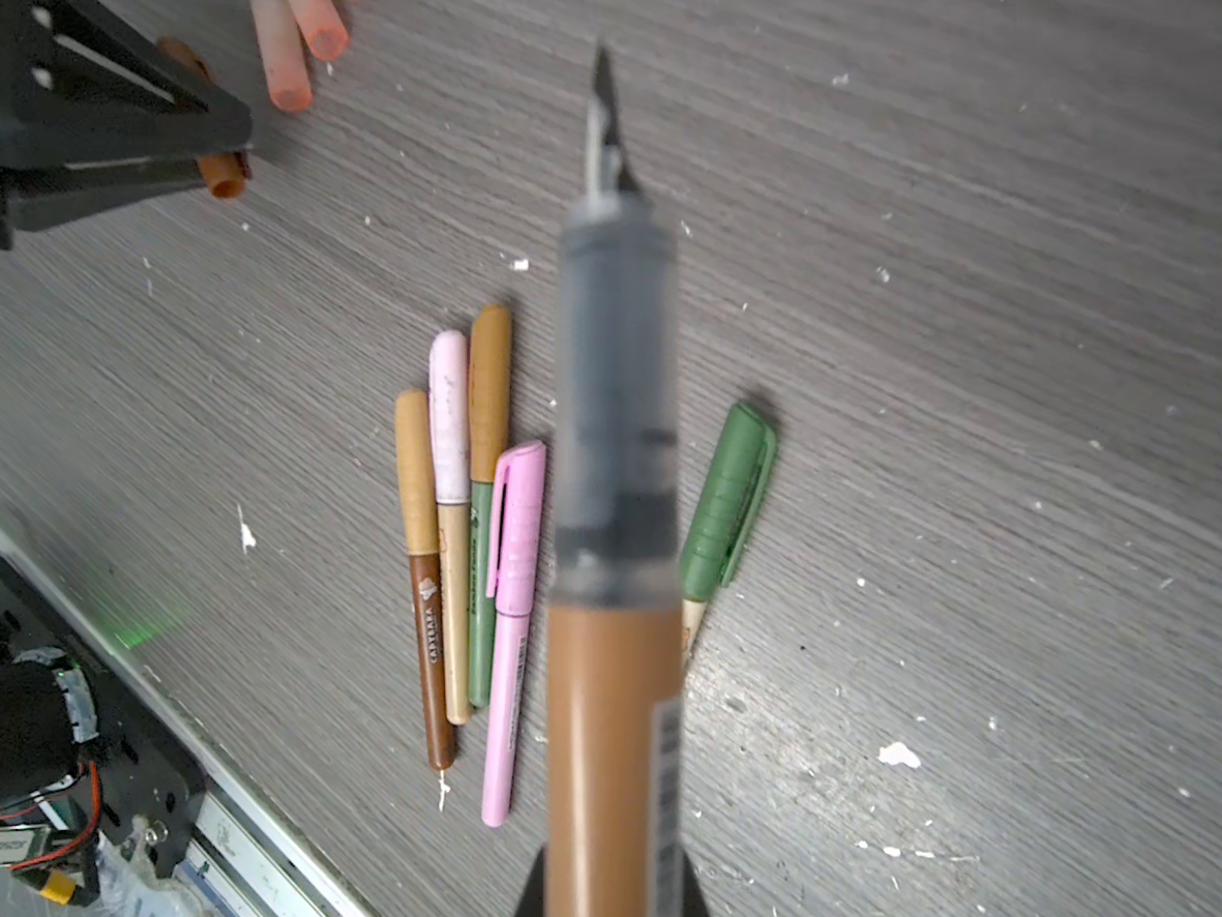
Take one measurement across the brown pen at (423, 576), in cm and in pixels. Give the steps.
Actual size ≈ 13.8 cm
Opposite edges: (409, 391), (438, 769)
Size in pixels = √((438 - 409)² + (769 - 391)²) = 379 px
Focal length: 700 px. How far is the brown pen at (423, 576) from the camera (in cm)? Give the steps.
Depth = focal length × actual size / size in pixels = 700 × 13.8 / 379 = 25.5 cm
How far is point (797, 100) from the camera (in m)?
0.207
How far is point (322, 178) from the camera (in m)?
0.287
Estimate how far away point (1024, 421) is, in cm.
18.8
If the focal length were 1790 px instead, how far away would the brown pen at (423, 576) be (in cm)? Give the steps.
Depth = focal length × actual size / size in pixels = 1790 × 13.8 / 379 = 65.2 cm
